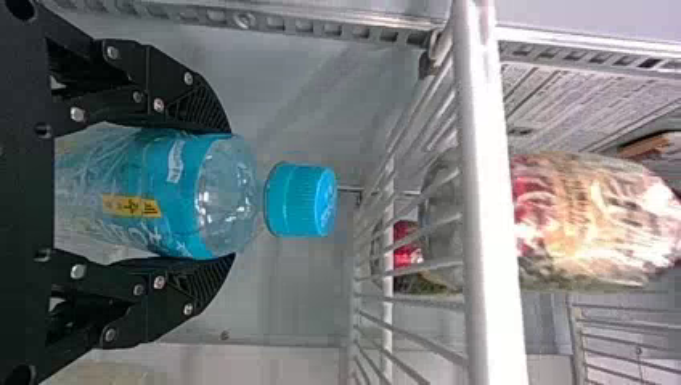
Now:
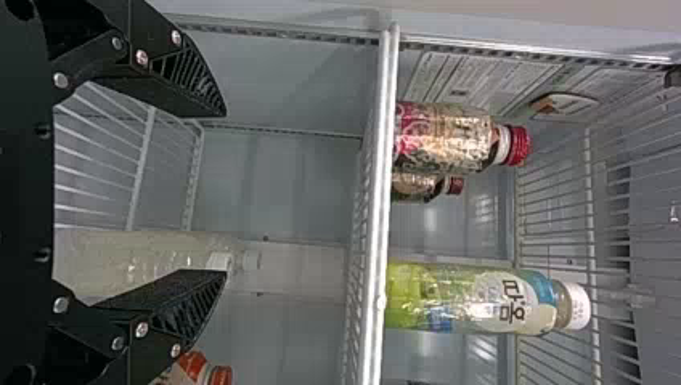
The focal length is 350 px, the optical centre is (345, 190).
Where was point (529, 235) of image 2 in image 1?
[589, 321]
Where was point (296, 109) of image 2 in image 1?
[268, 155]
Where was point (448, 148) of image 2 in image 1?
[595, 248]
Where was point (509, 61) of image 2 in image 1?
[636, 79]
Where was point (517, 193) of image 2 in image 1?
hidden
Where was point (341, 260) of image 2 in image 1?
[334, 368]
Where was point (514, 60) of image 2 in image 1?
[647, 75]
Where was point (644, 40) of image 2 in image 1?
out of view
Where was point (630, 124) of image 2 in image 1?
out of view
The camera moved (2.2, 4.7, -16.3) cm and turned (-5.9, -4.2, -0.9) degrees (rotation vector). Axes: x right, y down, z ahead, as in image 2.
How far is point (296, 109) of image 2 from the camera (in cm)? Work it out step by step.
Match in image 1: (268, 155)
Lens distortion: small
Without the rotation = (268, 155) rotated by (5.9, 4.2, 0.9) degrees = (294, 118)
Shift in y = 118 - 109 = 9 px, too small to triangulate
Estimated depth ≈ 51.2 cm
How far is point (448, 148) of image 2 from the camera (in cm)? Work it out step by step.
Match in image 1: (595, 248)
Lens distortion: small
Without the rotation = (595, 248) rotated by (5.9, 4.2, 0.9) degrees = (632, 218)
Shift in x = 632 - 448 = 184 px
Pixels from centre = 632 - 345 = 287 px
Depth = (focal length * move right - pixels from centre * move ahead) / shift = (350 * 2.2 - 287 * (-16.3)) / 184 = (770 - (-4678.1)) / 184 = 5448.1 / 184 = 29.6 cm
